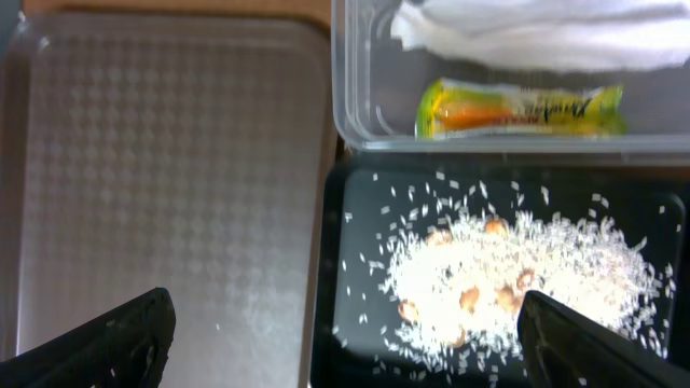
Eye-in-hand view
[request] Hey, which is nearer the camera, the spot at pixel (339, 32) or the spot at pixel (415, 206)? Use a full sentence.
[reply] Between the spot at pixel (339, 32) and the spot at pixel (415, 206), the one that comes first in depth is the spot at pixel (339, 32).
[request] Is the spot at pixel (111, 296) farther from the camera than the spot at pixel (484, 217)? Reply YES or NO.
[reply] YES.
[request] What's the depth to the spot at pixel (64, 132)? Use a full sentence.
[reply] In camera coordinates, the spot at pixel (64, 132) has a depth of 31.2 cm.
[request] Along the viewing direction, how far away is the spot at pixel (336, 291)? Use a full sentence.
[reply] From the lens, the spot at pixel (336, 291) is about 28.7 cm away.
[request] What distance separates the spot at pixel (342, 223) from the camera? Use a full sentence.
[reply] Looking through the camera, the spot at pixel (342, 223) is about 28.4 cm away.
